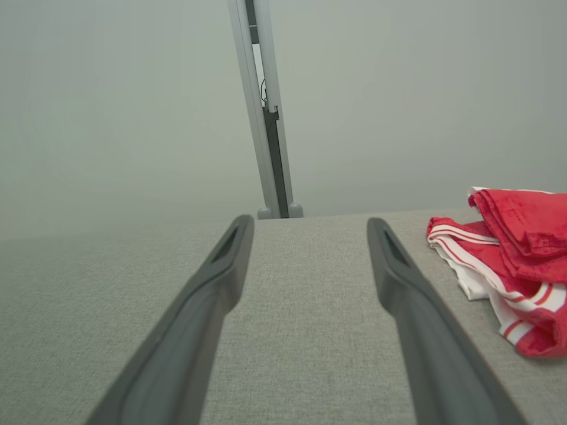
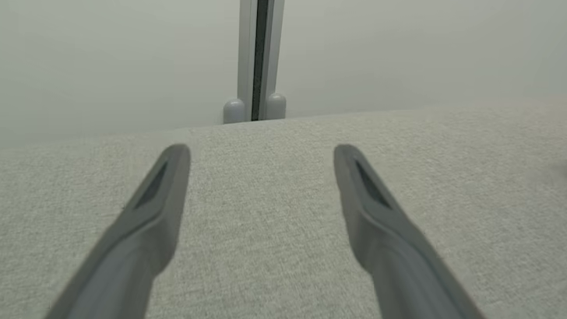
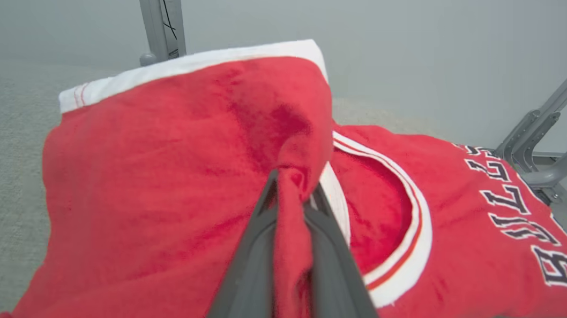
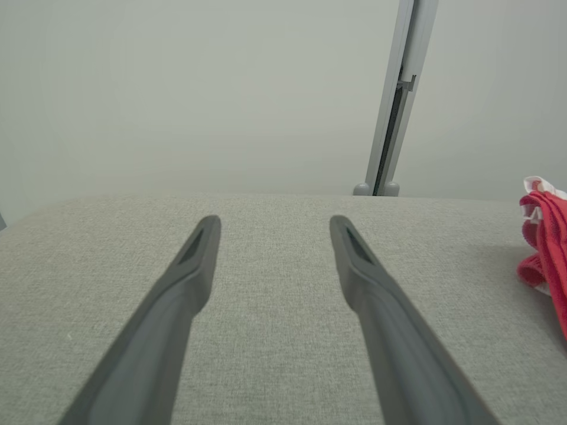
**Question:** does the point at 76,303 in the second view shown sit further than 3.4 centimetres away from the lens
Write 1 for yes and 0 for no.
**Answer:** 1

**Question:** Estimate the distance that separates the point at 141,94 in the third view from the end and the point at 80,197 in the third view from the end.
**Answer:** about 44.3 centimetres

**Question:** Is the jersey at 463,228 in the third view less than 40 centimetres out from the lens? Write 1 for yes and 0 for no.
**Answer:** 1

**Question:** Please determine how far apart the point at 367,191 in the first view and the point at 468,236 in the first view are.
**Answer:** about 49.6 centimetres

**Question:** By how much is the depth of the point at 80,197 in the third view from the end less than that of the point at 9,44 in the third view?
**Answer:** 36.1 centimetres

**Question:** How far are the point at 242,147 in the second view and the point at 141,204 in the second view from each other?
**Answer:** about 23.7 centimetres

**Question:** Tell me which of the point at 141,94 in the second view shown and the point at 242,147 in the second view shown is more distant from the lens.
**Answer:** the point at 141,94 in the second view shown

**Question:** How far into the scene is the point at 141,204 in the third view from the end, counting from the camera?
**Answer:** about 8.3 centimetres

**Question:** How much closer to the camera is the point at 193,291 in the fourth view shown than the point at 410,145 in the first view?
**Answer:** 64.8 centimetres

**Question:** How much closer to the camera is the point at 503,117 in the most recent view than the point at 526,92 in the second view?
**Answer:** 27.0 centimetres

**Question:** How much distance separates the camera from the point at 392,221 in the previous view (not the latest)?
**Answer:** about 17.0 centimetres

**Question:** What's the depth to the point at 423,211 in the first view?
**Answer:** about 42.6 centimetres

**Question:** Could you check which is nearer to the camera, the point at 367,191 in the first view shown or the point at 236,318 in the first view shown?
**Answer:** the point at 236,318 in the first view shown

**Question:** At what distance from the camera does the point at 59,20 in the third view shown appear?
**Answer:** about 58.5 centimetres

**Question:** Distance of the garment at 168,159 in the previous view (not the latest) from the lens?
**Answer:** about 12.8 centimetres

